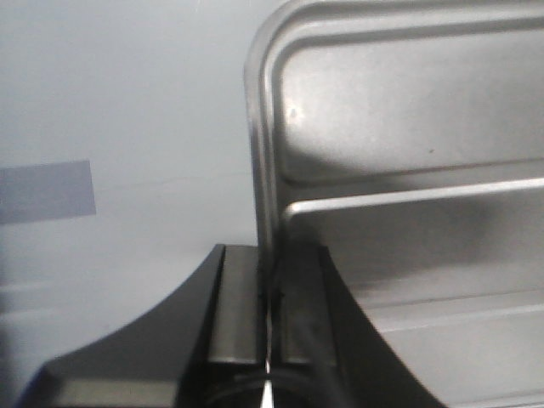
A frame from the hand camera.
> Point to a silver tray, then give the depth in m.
x=408, y=127, 0.119 m
